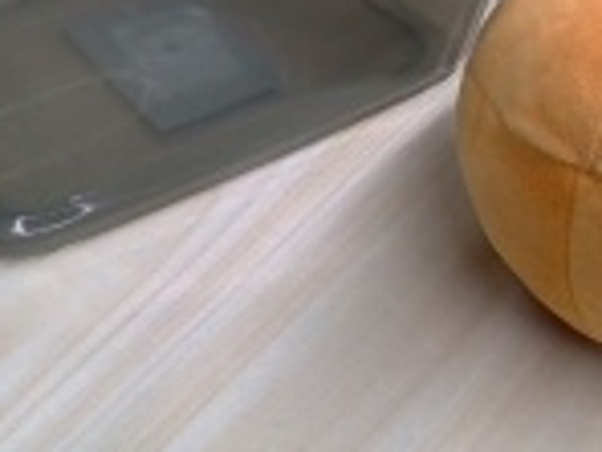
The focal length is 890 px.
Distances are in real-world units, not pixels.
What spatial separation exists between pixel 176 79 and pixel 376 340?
3.39 inches

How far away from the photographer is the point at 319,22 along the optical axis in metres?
0.247

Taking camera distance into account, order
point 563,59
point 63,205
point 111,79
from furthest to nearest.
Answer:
point 63,205, point 111,79, point 563,59

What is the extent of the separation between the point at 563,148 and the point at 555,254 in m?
0.026

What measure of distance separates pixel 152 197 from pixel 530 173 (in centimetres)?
11.3

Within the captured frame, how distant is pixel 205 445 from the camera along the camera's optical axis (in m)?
0.211

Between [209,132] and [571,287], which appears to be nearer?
[571,287]

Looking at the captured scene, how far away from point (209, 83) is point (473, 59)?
0.233ft

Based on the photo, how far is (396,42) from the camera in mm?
276

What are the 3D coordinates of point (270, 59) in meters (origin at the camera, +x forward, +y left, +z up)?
(0.245, 0.009, 0.047)

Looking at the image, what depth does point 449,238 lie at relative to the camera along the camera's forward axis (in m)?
0.263

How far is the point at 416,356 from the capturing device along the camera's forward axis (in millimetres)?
234

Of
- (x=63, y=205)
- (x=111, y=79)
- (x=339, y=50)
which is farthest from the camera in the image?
(x=339, y=50)

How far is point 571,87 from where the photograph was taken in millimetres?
182

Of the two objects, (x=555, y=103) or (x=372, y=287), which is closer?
(x=555, y=103)

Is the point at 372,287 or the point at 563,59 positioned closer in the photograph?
the point at 563,59

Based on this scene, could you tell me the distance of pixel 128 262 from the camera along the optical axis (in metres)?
0.247

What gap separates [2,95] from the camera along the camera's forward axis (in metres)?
0.202

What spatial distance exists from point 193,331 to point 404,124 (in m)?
0.109

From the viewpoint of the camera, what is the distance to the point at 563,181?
18.6cm

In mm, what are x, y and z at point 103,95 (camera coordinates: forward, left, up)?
(218, 49, 32)

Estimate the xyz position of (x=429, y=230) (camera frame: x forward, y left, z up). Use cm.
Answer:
(26.5, -3.8, -0.1)

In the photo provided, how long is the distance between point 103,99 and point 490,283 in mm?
118
